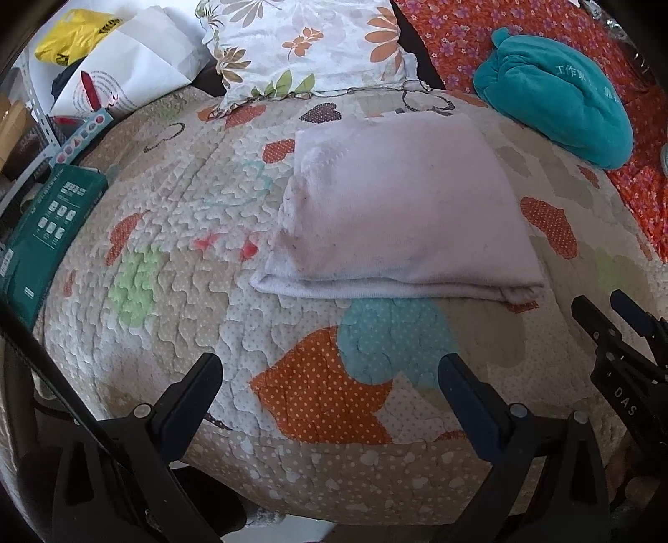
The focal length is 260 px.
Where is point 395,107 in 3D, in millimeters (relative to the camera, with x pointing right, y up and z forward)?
(108, 289, 348)

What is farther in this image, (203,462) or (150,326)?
(150,326)

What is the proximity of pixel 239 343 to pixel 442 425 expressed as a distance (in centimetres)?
15.4

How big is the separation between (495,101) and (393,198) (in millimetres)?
415

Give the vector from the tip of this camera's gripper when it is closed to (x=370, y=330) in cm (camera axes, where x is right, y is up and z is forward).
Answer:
(2.7, 0.1, 4.1)

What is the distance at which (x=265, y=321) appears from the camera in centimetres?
18.4

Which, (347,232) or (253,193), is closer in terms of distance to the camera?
(347,232)

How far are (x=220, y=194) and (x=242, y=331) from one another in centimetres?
18.7

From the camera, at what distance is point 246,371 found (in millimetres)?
169

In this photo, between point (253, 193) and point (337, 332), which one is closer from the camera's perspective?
point (337, 332)

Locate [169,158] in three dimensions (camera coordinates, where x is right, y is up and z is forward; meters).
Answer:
(-0.285, 0.214, 0.350)

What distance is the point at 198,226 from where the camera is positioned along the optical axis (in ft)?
0.823

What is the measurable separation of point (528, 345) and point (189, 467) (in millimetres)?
285

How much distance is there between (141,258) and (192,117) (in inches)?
16.39

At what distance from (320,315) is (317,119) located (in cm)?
33.3

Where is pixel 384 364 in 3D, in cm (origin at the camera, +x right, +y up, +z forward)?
(3.5, -5.5, 15.9)

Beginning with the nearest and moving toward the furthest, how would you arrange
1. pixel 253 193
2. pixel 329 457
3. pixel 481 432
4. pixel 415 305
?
pixel 481 432 < pixel 329 457 < pixel 415 305 < pixel 253 193

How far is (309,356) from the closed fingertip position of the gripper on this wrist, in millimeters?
44

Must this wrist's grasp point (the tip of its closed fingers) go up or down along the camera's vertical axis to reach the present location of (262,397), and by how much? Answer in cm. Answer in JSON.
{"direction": "down", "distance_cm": 4.7}

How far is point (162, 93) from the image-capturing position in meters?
0.445

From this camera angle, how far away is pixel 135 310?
0.648 ft

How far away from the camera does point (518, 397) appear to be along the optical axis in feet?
0.423

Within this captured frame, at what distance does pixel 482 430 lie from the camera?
6.3 centimetres

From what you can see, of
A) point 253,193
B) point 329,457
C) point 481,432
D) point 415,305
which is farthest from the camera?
point 253,193

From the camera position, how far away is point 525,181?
243 millimetres

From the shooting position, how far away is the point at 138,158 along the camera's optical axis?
37.3cm

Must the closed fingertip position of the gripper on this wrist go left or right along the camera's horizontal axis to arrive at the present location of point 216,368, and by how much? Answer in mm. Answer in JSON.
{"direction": "left", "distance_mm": 49}
